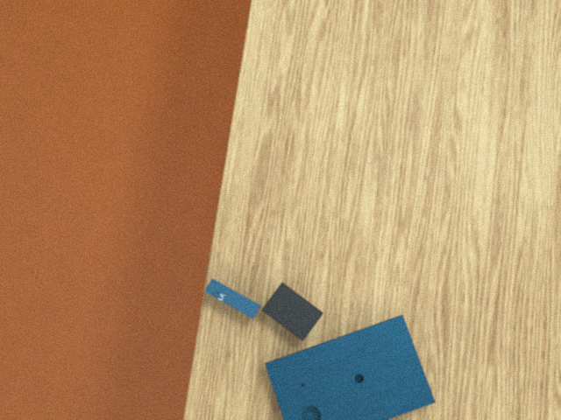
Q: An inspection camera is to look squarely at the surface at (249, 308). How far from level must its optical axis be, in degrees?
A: roughly 90 degrees
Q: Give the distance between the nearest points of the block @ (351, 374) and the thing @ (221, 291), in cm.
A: roughly 6.4 cm
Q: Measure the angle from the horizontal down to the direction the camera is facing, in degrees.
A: roughly 80 degrees
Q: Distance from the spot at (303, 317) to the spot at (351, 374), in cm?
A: roughly 10.4 cm
